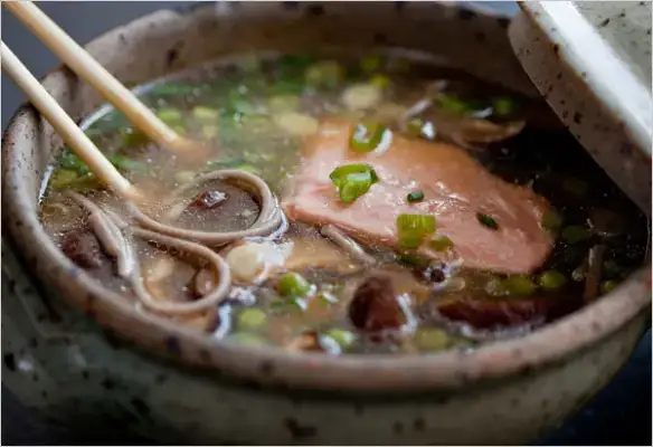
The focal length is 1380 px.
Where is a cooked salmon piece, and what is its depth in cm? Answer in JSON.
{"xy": [441, 199], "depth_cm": 30.6}
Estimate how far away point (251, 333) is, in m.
0.265
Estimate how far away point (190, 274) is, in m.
0.277
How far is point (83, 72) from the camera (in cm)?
30.8
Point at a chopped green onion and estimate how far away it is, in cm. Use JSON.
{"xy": [353, 180], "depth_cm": 30.4}
